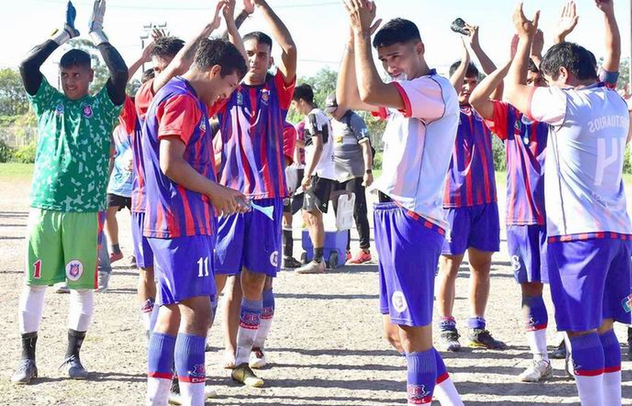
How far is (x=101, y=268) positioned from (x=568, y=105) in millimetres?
6506

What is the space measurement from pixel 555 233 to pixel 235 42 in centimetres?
242

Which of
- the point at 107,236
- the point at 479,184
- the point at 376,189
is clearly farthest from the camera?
the point at 107,236

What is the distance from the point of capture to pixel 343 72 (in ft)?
15.1

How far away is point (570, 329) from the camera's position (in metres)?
4.85

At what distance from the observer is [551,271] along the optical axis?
4.99 m

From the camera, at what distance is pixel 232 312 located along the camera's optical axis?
20.8ft

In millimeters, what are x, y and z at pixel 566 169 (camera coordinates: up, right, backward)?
(191, 1410, -4939)

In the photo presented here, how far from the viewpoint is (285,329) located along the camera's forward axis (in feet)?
26.1

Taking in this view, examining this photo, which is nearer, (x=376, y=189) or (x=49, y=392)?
(x=376, y=189)

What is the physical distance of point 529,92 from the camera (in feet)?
16.1

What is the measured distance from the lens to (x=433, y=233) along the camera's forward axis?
4.60 meters

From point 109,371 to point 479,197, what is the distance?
3.18 metres

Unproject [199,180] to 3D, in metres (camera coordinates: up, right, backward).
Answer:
(0.12, -0.62, -4.68)

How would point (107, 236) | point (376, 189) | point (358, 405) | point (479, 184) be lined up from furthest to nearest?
point (107, 236)
point (479, 184)
point (358, 405)
point (376, 189)

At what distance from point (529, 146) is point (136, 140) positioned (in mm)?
2788

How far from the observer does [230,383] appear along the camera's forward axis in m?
6.20

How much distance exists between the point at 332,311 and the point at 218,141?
9.74 ft

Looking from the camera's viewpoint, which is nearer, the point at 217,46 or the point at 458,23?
the point at 217,46

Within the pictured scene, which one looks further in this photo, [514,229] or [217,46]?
[514,229]

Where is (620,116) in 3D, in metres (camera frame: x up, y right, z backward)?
(0.49, 1.70, -4.92)

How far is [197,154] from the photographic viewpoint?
4.96m

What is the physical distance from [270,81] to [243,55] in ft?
2.16
